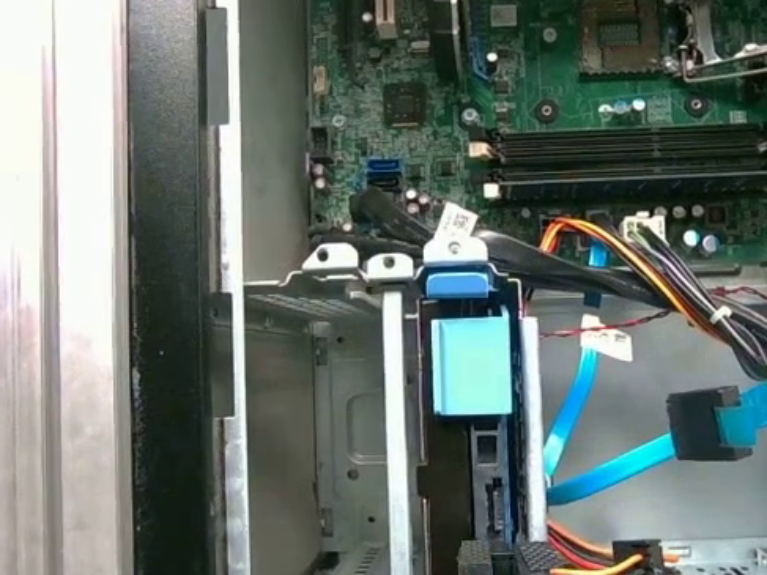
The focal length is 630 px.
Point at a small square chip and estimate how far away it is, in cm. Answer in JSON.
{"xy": [407, 95], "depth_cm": 31.6}
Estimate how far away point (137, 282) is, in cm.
15.6
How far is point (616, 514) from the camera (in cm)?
32.2
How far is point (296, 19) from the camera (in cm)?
30.7
